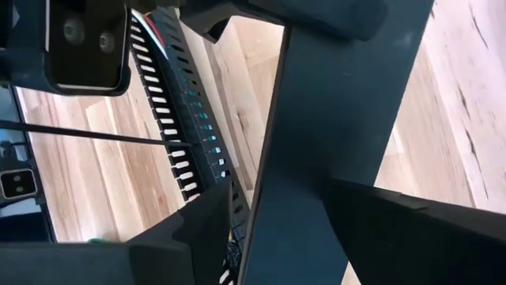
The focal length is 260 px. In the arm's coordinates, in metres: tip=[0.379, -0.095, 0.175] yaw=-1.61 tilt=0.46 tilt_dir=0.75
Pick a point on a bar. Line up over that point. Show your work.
Bar: at (332, 119)
Where the gripper would land: (278, 187)
Offset right in the picture ≈ 0.022 m
Offset up in the picture ≈ 0.028 m
Picture right, in the arm's axes = (cos(yaw), sin(yaw)) = (cos(-1.61), sin(-1.61)) = (-0.039, -0.999)
Picture up, in the arm's axes = (-sin(yaw), cos(yaw)) = (0.999, -0.039)
Move = offset right * picture right + offset up * picture up = 0.022 * (-0.039, -0.999) + 0.028 * (0.999, -0.039) = (0.027, -0.023) m
Target = tip + move = (0.379, -0.095) + (0.027, -0.023) = (0.406, -0.118) m
Length of the move = sqrt(0.027^2 + (-0.023)^2) = 0.035 m
Lined up already (within 0.02 m)? 0.035 >= 0.02, so no
